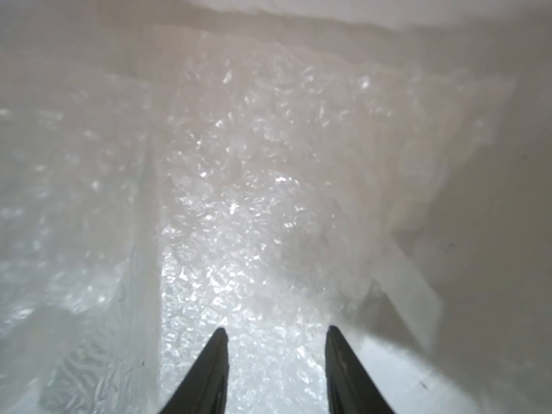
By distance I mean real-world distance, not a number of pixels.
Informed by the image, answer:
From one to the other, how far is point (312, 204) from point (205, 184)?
1.99 inches

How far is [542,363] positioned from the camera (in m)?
0.076

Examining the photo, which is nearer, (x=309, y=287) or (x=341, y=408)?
(x=341, y=408)

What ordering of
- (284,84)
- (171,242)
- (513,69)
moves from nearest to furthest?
(513,69) → (284,84) → (171,242)

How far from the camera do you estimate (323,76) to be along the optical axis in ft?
0.264

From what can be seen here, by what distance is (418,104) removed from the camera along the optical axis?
0.238 feet

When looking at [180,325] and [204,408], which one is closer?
[204,408]

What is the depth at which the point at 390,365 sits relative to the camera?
0.318 feet

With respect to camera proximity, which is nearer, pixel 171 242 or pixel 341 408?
pixel 341 408

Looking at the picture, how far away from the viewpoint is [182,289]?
0.137 metres

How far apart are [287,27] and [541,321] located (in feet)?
0.374

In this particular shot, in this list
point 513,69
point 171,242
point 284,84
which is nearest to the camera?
point 513,69

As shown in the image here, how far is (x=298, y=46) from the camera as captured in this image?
8.1cm

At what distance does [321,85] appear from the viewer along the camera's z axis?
0.082 meters

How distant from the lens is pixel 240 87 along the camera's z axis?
9.2cm

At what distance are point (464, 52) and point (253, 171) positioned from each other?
0.072m

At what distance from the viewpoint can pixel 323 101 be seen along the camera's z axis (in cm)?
8.3

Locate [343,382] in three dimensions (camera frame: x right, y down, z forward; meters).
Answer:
(0.020, 0.049, 0.073)

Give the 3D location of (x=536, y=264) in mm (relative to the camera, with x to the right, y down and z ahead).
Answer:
(73, 15, 71)

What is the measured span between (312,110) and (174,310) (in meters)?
0.128

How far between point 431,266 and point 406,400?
5.4 cm

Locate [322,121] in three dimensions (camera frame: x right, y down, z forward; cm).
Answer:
(1.6, -2.7, 8.4)
